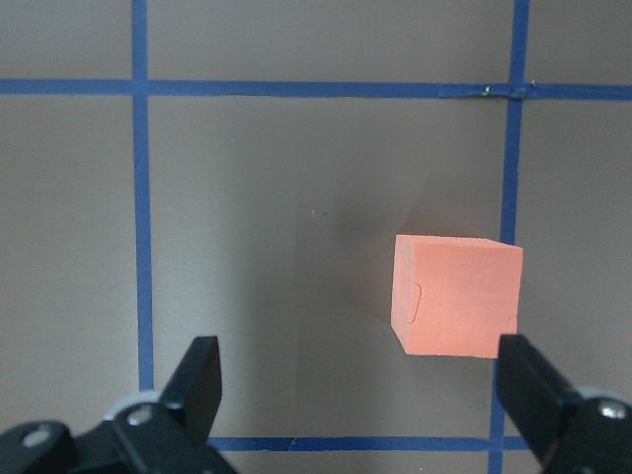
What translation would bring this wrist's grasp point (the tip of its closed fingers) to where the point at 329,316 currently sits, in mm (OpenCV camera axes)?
(-8, 16, 151)

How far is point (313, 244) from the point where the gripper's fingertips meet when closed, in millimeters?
151

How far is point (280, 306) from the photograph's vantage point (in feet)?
1.015

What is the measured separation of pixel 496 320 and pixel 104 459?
209 millimetres

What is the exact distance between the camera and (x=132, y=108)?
297 mm

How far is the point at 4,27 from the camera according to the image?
0.957ft

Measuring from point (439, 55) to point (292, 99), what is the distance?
0.098 metres

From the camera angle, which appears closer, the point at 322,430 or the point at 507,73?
the point at 507,73

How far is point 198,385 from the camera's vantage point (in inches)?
4.79

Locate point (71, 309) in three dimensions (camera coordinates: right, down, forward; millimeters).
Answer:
(-169, 50, 309)

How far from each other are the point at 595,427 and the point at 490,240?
0.214 meters

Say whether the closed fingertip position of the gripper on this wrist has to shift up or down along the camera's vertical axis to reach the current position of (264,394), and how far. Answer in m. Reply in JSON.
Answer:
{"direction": "down", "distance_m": 0.070}

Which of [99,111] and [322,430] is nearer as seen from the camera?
[99,111]

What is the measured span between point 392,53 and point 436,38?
0.098 feet

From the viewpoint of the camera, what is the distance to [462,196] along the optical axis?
0.995 ft

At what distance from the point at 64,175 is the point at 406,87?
229 millimetres

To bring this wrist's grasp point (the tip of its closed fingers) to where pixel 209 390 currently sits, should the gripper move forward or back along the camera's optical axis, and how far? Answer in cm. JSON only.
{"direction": "back", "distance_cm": 2.7}

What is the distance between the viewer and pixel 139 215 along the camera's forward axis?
303 mm

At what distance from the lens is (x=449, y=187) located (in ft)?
0.993

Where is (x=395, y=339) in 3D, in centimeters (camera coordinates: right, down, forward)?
(4.8, 7.0, 31.2)

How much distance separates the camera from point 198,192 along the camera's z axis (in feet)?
0.991

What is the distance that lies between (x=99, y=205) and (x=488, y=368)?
0.282m

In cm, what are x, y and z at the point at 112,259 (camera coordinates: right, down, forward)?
(-14.0, 1.6, 30.6)

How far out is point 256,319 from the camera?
310mm
